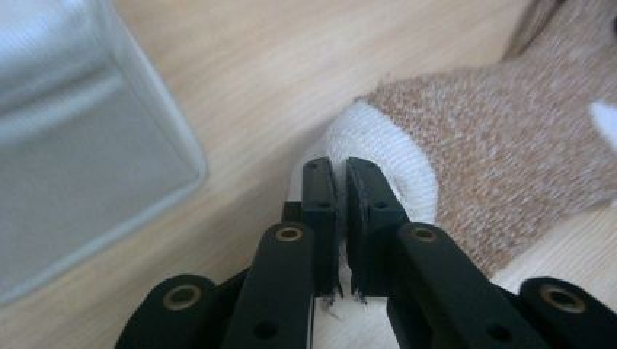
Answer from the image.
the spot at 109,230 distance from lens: 13.6 cm
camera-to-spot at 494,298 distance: 5.4 cm
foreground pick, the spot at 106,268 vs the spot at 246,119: The spot at 106,268
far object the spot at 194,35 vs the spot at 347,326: The spot at 194,35
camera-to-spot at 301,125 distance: 17.4 cm
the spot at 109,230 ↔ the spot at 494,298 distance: 14.4 cm
